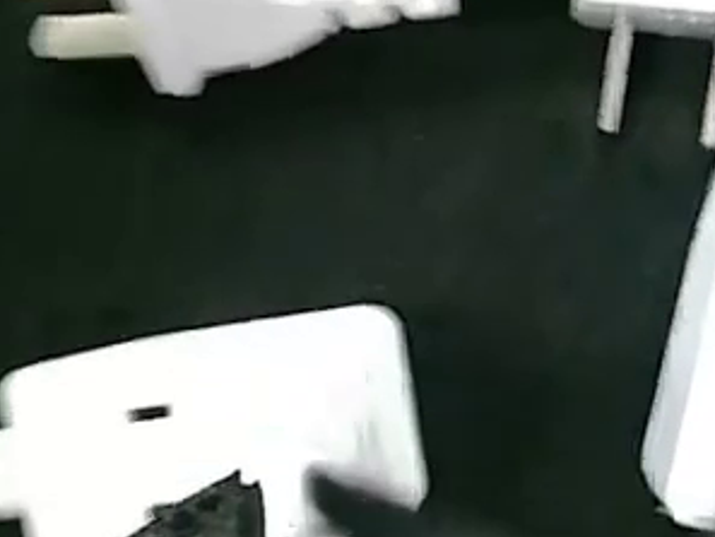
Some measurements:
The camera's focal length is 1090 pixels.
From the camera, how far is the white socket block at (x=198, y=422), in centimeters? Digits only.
13.4
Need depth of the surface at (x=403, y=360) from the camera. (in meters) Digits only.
0.136
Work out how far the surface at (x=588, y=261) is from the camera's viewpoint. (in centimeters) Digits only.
14.4
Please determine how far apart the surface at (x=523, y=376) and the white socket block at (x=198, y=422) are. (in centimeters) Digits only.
4.3
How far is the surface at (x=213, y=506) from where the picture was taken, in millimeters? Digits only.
124
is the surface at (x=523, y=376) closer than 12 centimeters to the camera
no
